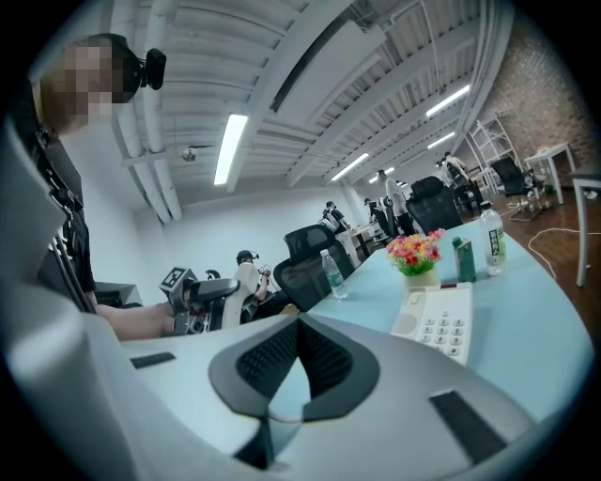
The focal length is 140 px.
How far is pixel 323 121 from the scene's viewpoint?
222.0cm

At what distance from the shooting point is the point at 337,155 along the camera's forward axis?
357.7 centimetres

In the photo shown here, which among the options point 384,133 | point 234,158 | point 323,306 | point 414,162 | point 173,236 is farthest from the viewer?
point 414,162

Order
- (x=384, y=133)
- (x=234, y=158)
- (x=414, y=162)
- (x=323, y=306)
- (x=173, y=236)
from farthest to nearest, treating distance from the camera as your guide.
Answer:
(x=414, y=162)
(x=384, y=133)
(x=173, y=236)
(x=234, y=158)
(x=323, y=306)

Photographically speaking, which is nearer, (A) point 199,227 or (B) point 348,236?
(A) point 199,227

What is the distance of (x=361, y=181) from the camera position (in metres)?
4.90

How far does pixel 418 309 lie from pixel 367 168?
540.4 cm

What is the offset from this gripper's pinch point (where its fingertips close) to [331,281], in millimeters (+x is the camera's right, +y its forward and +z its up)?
(134, 481, -126)

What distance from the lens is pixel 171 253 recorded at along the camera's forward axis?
6.616ft

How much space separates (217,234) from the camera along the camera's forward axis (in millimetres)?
2514

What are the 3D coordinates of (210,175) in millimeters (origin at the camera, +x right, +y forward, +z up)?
(-1762, 2353, 1254)

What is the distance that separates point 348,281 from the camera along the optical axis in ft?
2.46

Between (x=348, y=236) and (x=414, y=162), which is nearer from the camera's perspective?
(x=348, y=236)

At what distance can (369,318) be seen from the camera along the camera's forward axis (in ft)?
1.23

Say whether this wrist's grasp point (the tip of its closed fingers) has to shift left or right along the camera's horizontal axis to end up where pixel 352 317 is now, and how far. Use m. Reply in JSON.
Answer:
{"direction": "right", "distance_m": 0.179}

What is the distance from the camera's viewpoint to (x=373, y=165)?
430.3cm

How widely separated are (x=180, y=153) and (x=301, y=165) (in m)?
2.48

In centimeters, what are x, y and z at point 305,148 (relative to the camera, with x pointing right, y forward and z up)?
(9.6, 287.5, 204.0)

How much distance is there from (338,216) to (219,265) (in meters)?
2.48

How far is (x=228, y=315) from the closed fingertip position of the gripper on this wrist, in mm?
152

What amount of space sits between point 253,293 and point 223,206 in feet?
9.88

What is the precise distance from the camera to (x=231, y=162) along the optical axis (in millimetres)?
1623

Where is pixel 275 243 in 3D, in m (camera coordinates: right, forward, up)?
(-0.558, 3.035, -0.091)

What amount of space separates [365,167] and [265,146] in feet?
12.24

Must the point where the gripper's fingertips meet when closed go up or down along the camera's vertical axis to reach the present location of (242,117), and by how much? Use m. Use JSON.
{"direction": "up", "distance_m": 1.256}

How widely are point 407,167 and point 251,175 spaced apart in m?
5.01

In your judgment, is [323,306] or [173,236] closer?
[323,306]
